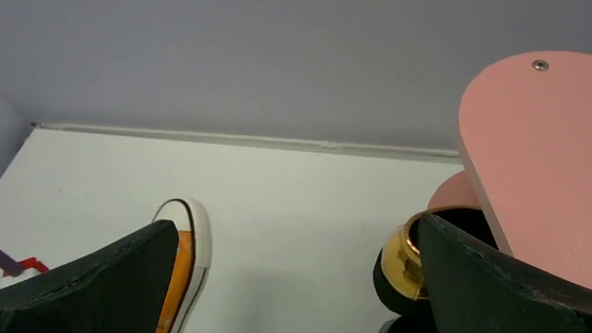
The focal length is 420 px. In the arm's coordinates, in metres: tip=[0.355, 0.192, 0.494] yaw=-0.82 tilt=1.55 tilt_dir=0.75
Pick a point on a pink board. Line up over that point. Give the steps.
Pink board: at (556, 137)
Spot straight below the gripper: below the image
Error right in the image: about 0.174 m
Error up in the image: about 0.126 m
Image right, in the arm's axes = (cos(yaw), sin(yaw)) = (cos(-0.82), sin(-0.82)) = (0.682, -0.731)
Image up, in the arm's axes = (-sin(yaw), cos(yaw)) = (0.731, 0.682)
Move = error right * image right + error up * image up = 0.174 * (0.682, -0.731) + 0.126 * (0.731, 0.682) = (0.211, -0.041) m
Goal = tip + move = (0.355, 0.192) + (0.211, -0.041) = (0.566, 0.151) m
Distance to move = sqrt(0.211^2 + (-0.041)^2) = 0.215 m
Lined up already (within 0.02 m)? 0.215 >= 0.02, so no
